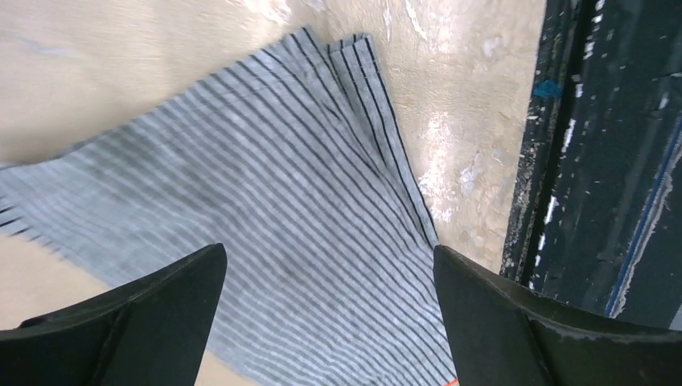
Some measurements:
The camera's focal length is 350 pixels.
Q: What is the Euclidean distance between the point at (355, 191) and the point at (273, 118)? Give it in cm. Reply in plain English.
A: About 6.0cm, straight-line.
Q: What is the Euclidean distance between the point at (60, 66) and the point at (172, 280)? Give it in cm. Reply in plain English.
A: About 12.9cm, straight-line.
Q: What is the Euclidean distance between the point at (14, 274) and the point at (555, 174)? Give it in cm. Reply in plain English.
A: About 32.2cm, straight-line.
